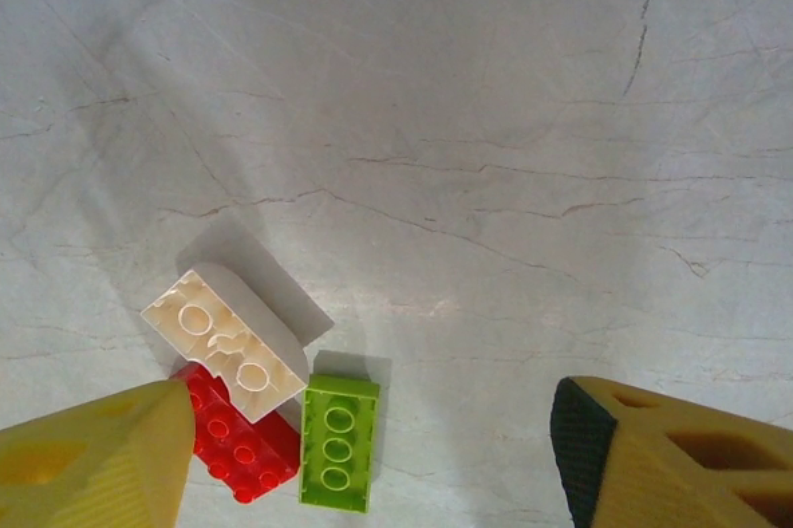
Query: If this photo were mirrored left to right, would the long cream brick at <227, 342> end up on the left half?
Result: no
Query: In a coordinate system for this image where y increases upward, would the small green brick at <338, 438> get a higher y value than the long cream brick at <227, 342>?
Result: no
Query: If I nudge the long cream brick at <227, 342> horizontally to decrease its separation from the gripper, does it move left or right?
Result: right
